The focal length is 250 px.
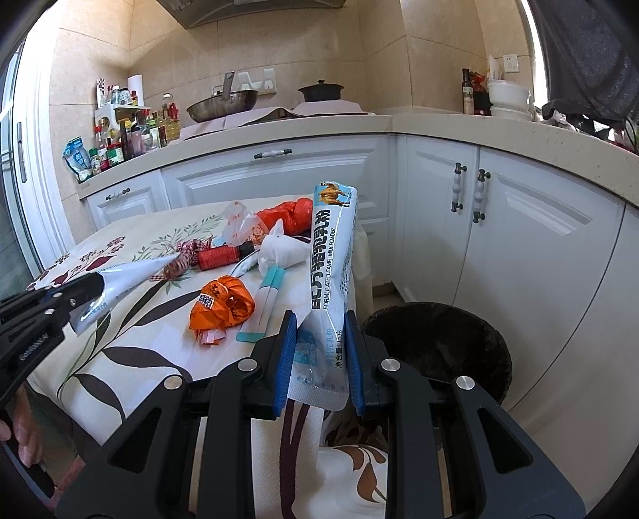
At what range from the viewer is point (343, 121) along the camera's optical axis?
68.3cm

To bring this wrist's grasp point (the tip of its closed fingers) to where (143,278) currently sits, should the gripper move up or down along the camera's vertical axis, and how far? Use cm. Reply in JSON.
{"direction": "up", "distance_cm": 2.0}

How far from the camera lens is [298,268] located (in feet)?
0.85

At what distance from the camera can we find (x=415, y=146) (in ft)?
2.11

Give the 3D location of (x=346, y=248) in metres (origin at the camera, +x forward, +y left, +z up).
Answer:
(0.132, -0.014, 0.005)

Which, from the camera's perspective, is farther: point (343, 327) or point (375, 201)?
point (375, 201)

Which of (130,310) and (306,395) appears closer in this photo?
(306,395)

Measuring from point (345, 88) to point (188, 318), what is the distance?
133.0cm

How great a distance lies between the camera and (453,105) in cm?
75.9

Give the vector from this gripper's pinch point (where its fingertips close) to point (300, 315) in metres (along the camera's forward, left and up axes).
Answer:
(0.068, 0.017, -0.011)

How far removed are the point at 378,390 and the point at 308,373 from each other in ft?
0.17

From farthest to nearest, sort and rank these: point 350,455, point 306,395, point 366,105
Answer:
1. point 366,105
2. point 350,455
3. point 306,395

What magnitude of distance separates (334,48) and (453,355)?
143.9 centimetres

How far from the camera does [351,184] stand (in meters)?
0.81

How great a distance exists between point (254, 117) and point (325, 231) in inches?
29.32

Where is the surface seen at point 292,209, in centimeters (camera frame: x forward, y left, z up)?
(32.4, 3.7, 6.5)

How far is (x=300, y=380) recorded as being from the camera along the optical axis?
11.3cm

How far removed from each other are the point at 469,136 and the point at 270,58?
3.645 feet

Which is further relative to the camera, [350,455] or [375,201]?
[375,201]

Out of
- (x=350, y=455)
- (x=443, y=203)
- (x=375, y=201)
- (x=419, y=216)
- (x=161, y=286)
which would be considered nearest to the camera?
(x=350, y=455)

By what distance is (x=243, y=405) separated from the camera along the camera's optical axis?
6.0 centimetres

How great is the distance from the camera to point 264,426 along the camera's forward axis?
0.12m

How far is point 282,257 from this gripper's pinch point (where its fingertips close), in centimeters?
12.8

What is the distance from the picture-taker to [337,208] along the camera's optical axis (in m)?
0.14

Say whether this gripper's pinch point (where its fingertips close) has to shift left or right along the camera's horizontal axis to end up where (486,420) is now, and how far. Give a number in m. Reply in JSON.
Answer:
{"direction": "right", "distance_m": 0.048}

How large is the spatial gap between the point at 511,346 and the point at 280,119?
2.942ft

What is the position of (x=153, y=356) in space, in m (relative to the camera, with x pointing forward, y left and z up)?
(0.159, 0.138, -0.082)
